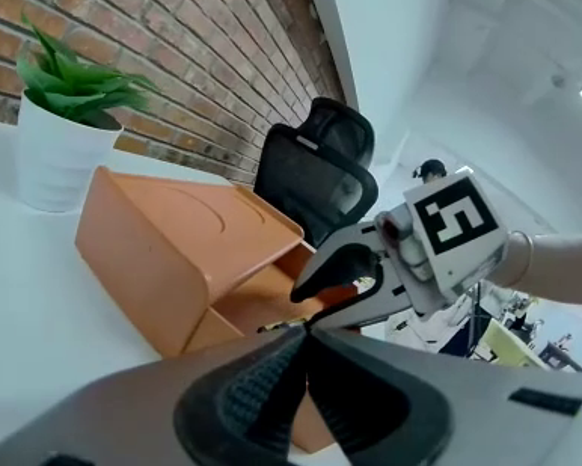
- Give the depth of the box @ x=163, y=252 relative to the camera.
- Around 0.136 m
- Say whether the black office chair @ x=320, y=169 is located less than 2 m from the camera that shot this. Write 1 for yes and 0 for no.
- 1
